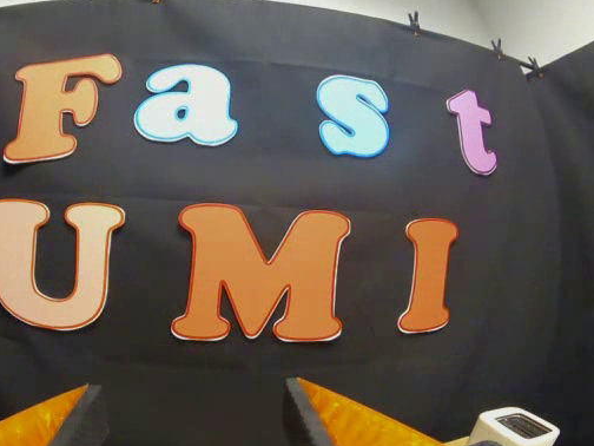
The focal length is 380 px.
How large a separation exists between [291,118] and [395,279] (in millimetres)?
457

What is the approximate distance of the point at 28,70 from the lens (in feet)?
2.29

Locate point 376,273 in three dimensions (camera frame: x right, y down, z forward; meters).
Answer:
(0.175, 0.119, 0.796)

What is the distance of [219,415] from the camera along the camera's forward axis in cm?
70.3

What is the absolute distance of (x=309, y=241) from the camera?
30.32 inches

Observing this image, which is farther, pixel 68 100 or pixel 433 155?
pixel 433 155

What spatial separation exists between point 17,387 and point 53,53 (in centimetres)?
96.4

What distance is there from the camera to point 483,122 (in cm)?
91.5

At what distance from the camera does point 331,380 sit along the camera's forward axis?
758 mm

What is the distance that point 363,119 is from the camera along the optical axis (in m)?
0.85

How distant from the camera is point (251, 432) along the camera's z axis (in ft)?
2.35

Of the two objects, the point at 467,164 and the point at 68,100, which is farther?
the point at 467,164

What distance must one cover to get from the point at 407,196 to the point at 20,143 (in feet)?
2.94

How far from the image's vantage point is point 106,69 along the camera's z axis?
0.75m

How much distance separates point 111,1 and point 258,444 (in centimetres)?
135.1

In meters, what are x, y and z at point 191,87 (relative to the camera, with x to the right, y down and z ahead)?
(-0.225, -0.351, 0.783)

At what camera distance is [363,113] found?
0.85 metres

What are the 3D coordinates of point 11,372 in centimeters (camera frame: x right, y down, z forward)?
(-60.5, 39.8, 59.9)

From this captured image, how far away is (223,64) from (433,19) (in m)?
0.96

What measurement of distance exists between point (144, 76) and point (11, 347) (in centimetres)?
78.4

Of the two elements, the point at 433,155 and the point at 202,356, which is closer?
the point at 202,356
